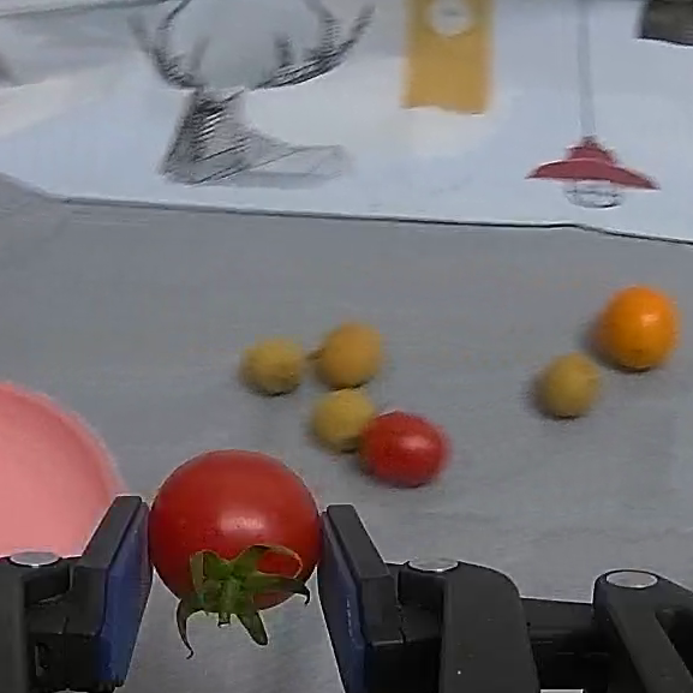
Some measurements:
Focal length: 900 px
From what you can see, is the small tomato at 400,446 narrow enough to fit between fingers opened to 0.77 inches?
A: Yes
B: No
B
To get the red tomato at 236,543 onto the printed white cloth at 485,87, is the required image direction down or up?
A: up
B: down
A
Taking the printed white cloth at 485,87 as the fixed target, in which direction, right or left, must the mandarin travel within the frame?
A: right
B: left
B
